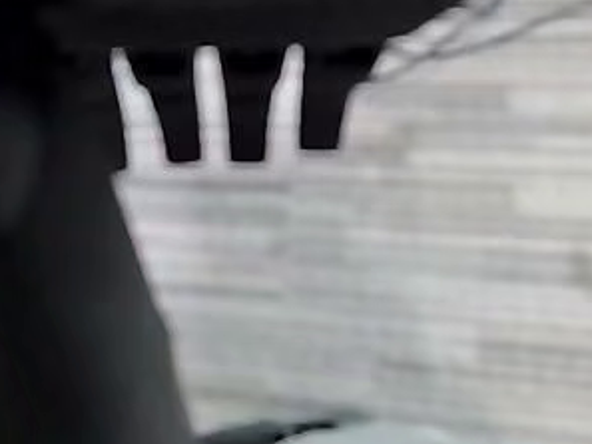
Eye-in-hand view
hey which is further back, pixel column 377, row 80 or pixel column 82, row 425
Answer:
That's pixel column 377, row 80.
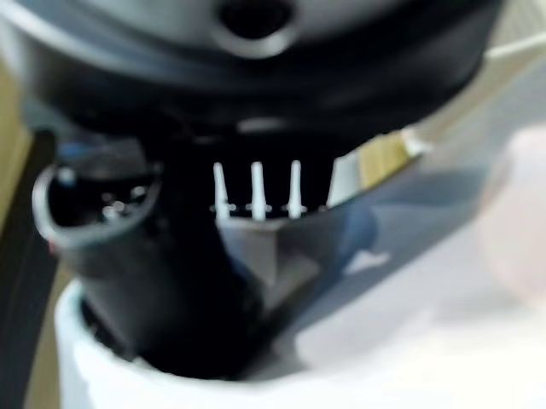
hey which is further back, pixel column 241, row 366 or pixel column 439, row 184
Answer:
That's pixel column 439, row 184.
